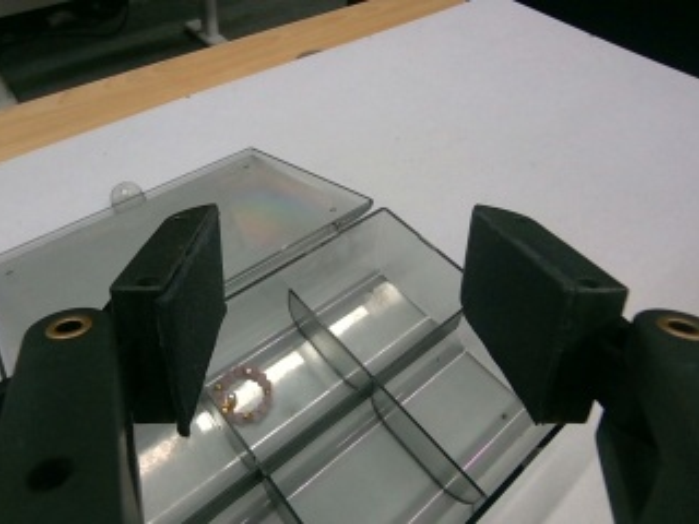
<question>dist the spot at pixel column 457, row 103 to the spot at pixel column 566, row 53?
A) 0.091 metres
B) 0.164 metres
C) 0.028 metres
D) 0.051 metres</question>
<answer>B</answer>
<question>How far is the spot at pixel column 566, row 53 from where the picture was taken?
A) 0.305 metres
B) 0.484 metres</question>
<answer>B</answer>
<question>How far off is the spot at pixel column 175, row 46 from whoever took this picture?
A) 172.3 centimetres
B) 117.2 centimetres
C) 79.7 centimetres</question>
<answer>A</answer>
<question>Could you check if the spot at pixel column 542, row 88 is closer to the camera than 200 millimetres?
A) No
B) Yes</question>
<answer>A</answer>
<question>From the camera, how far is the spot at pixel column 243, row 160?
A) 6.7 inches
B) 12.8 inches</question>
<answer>B</answer>
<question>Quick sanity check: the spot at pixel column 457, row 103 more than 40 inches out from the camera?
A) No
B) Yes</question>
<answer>A</answer>
